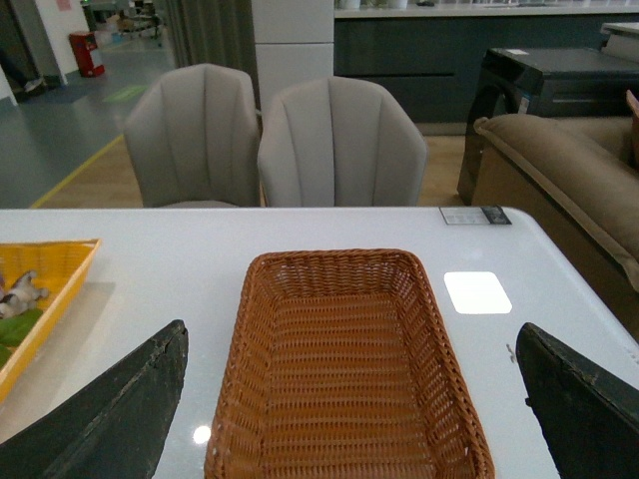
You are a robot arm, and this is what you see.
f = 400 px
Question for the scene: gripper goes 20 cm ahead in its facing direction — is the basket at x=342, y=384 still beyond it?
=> yes
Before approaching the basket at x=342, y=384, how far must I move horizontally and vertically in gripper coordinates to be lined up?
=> right 1.9 cm and down 30.6 cm
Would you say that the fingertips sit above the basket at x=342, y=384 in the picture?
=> yes
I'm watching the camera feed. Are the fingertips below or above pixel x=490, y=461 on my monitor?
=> above
